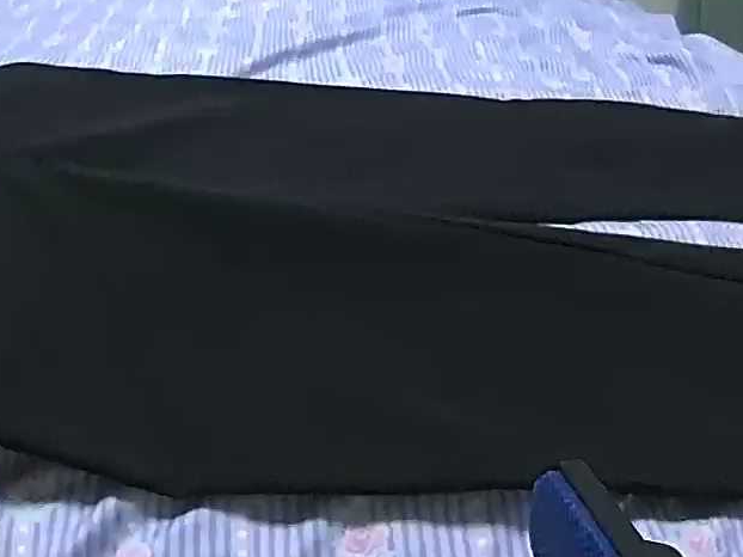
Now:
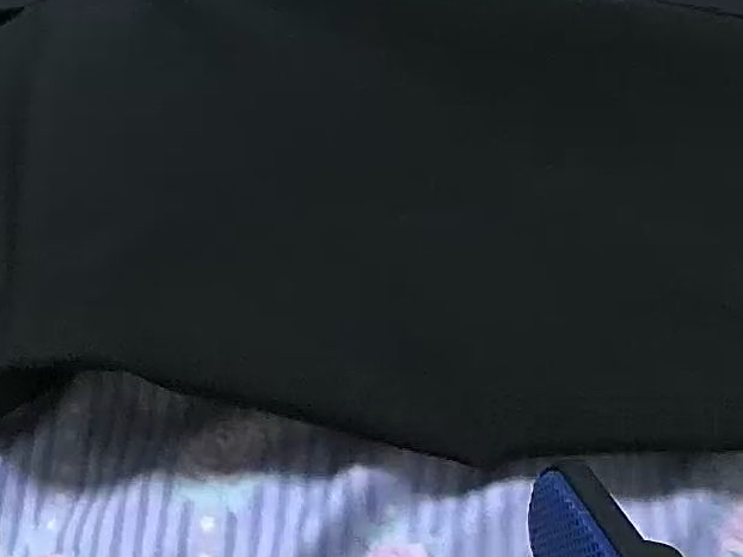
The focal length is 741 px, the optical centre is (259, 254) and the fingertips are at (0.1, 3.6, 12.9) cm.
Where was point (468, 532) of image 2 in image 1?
[174, 537]
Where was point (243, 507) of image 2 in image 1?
[43, 520]
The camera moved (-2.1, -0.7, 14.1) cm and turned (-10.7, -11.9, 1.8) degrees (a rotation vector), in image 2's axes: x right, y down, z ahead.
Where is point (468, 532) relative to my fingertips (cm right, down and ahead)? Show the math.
Match in image 1: (174, 537)
Lens distortion: large, but it has little effect on this depth
Without the rotation = (174, 537) rotated by (10.7, 11.9, -1.8) degrees = (336, 387)
Disparity in y = 387 − 532 = -145 px
Pixels from centre = 387 − 254 = 133 px
Depth = (focal length × move down − pixels from centre × move ahead) ÷ disparity = (741 × (-0.7) − 133 × 14.1) ÷ (-145) = (-518.7 − 1875.3) ÷ (-145) = -2394 ÷ (-145) = 16.5 cm
Right of the camera ≈ 5.1 cm
Down from the camera ≈ 6.8 cm
Offset = (right, down, depth) − fingertips = (5.1, 6.8, 16.5) − (0.1, 3.6, 12.9) = (5.0, 3.2, 3.6) cm
Between the fingers? no
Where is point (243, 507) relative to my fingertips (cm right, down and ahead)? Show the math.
Match in image 1: (43, 520)
Lens distortion: too large to triangulate
Estimated depth ≈ 18.6 cm
Right of the camera ≈ -0.4 cm
Down from the camera ≈ 6.6 cm
Offset = (right, down, depth) − fingertips = (-0.4, 6.6, 18.6) − (0.1, 3.6, 12.9) = (-0.5, 3.0, 5.7) cm
Between the fingers? no
